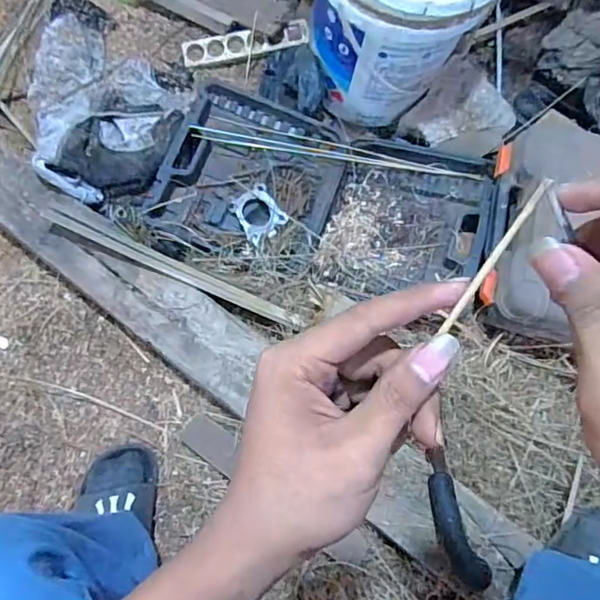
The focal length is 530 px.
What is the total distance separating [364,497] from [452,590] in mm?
589

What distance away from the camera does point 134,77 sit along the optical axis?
3.463 feet

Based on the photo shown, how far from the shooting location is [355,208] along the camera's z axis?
964 mm

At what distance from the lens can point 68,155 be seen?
0.894 meters

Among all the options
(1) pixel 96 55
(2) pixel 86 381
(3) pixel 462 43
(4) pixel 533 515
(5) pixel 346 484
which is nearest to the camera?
(5) pixel 346 484

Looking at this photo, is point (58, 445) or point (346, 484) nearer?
point (346, 484)

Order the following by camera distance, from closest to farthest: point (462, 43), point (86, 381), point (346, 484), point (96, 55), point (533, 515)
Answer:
point (346, 484) → point (533, 515) → point (86, 381) → point (462, 43) → point (96, 55)

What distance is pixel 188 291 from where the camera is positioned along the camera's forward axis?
0.844 meters

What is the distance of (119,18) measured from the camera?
114.3cm

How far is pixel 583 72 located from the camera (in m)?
1.046

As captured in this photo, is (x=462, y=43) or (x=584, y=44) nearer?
(x=462, y=43)

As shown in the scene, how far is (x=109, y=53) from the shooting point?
107.4 cm

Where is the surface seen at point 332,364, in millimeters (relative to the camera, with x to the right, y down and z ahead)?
(14, 28, 233)

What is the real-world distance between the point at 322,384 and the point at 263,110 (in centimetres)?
88.1

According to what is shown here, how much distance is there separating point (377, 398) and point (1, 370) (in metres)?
0.826

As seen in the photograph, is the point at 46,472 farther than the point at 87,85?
No

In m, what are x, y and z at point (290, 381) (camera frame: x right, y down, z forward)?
(-0.004, 0.035, 0.230)

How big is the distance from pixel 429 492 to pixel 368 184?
541 mm

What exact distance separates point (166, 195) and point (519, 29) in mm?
866

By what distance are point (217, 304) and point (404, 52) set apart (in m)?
0.512

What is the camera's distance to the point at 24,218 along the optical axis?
0.880 m

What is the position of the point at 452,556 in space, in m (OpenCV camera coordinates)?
(0.195, 0.328, 0.676)

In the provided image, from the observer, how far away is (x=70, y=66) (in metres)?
1.018
